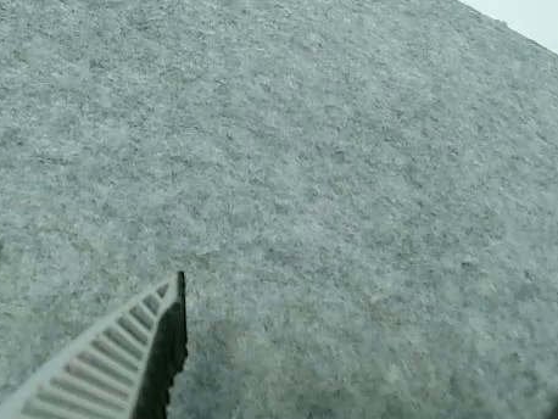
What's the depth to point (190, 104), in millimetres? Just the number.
228
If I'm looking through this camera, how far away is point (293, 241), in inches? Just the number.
8
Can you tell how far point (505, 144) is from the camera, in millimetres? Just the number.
298
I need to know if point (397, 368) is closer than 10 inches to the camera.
Yes
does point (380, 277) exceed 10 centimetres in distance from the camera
Yes
